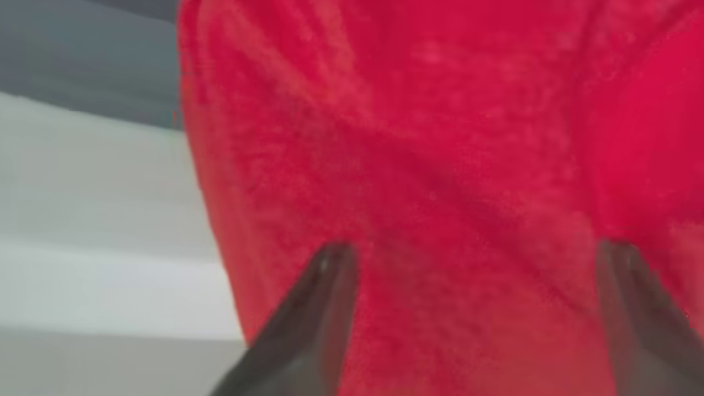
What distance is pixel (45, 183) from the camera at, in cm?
17.7 centimetres
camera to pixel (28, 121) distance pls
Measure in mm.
153 millimetres
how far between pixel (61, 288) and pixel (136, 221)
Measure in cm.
3.0 centimetres
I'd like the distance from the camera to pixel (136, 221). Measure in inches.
7.4 inches
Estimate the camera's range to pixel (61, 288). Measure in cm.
19.5 centimetres
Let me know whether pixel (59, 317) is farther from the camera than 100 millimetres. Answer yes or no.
yes
